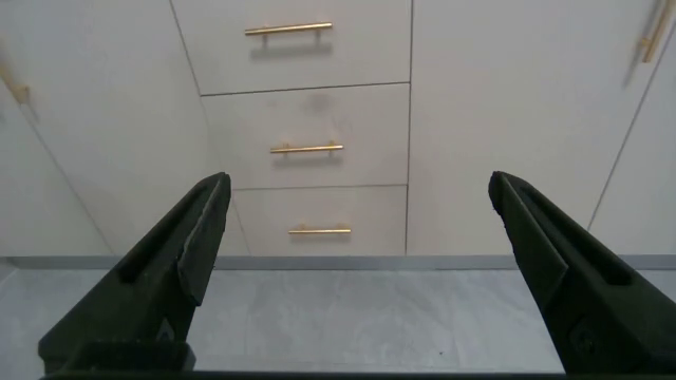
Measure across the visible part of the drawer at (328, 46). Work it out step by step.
Actual size ~ 42.1 cm
Edges: (186, 46), (409, 46)
Apparent size = 409 - 186 = 223 px
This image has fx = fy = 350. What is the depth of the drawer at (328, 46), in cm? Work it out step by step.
Distance = focal length * actual size / apparent size = 350 * 42.1 / 223 = 66.1 cm
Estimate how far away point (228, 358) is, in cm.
82.1
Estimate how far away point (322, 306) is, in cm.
90.9
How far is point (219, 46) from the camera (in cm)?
65.4
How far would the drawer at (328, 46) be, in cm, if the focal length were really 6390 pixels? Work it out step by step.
Distance = focal length * actual size / apparent size = 6390 * 42.1 / 223 = 1206.4 cm
